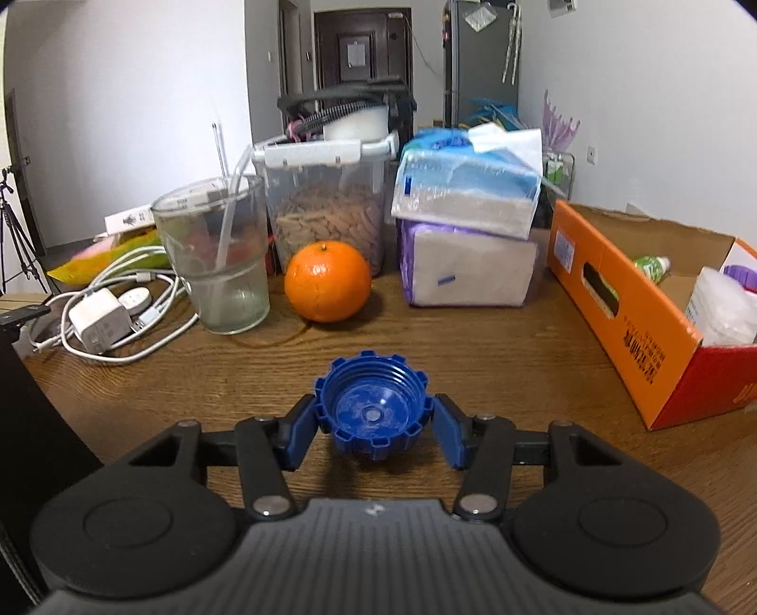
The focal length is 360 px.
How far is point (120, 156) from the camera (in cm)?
209.3
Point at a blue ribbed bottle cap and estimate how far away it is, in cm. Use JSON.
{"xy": [374, 404], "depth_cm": 16.0}
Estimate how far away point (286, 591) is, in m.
0.038
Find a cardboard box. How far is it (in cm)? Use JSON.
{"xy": [676, 381], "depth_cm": 14.1}
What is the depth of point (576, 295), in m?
0.274
